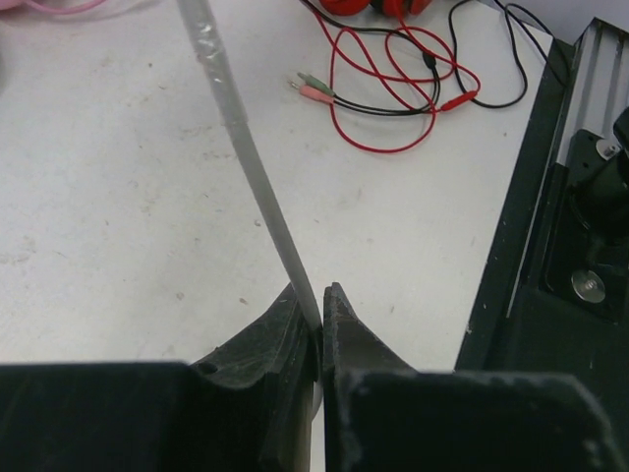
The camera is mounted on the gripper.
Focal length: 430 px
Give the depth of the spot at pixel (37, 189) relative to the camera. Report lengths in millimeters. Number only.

315

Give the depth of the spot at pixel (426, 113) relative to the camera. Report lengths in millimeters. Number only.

392

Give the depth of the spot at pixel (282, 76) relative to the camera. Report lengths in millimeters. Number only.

403

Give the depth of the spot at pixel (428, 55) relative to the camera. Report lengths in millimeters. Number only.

440

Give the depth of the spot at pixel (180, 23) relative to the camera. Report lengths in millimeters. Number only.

417

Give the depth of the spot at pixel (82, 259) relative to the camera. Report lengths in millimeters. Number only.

297

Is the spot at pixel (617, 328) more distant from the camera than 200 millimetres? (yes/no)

Yes.

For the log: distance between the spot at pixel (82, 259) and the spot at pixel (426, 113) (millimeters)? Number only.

309

